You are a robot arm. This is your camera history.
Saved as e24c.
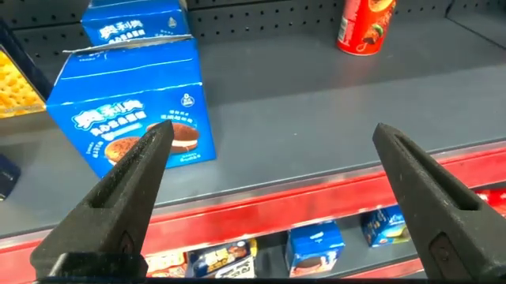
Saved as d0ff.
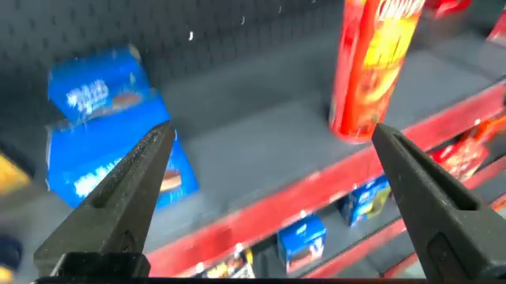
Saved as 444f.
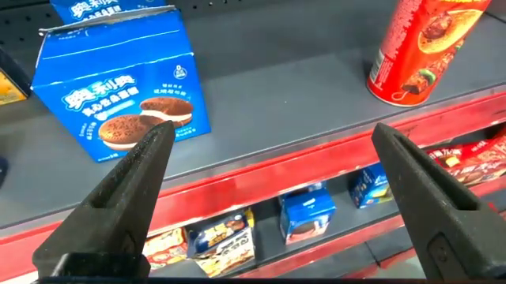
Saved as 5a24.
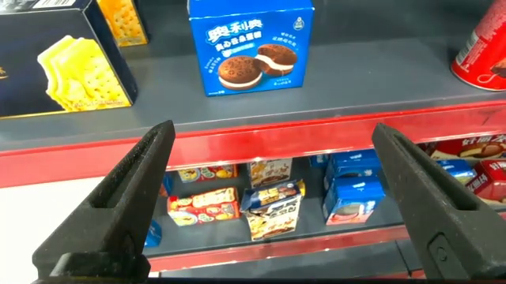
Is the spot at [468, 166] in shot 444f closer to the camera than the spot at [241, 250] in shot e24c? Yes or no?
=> no
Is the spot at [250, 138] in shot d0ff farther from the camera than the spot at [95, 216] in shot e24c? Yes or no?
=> yes
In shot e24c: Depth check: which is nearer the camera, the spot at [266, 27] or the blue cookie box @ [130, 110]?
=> blue cookie box @ [130, 110]
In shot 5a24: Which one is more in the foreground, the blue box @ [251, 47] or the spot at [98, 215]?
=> spot at [98, 215]
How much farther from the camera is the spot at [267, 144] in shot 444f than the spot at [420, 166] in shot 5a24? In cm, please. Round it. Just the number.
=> 15
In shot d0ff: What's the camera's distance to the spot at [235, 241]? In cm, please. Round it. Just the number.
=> 27
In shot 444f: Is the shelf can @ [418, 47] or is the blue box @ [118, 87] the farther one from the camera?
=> shelf can
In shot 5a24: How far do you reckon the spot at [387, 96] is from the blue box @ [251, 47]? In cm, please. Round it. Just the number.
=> 16
